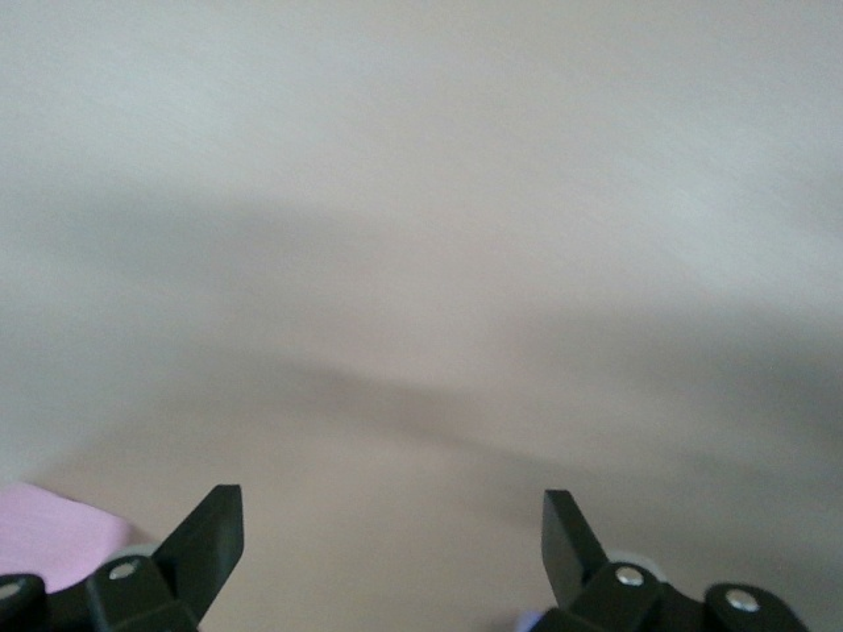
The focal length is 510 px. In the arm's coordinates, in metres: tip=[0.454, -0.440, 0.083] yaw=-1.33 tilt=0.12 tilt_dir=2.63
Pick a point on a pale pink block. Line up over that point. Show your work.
Pale pink block: pixel (57, 539)
Spot straight below the gripper: (419, 416)
Error right in the picture ≈ -0.197 m
Error up in the picture ≈ -0.069 m
Picture right, in the arm's axes = (cos(yaw), sin(yaw)) = (cos(-1.33), sin(-1.33)) = (0.238, -0.971)
Picture up, in the arm's axes = (-sin(yaw), cos(yaw)) = (0.971, 0.238)
Move = error right × picture right + error up × picture up = -0.197 × (0.238, -0.971) + (-0.069) × (0.971, 0.238) = (-0.114, 0.175) m
Goal = tip + move = (0.454, -0.440) + (-0.114, 0.175) = (0.340, -0.265) m
Length of the move = √((-0.114)² + 0.175²) = 0.209 m
Lined up to begin with (within 0.02 m)? 0.209 ≥ 0.02, so no
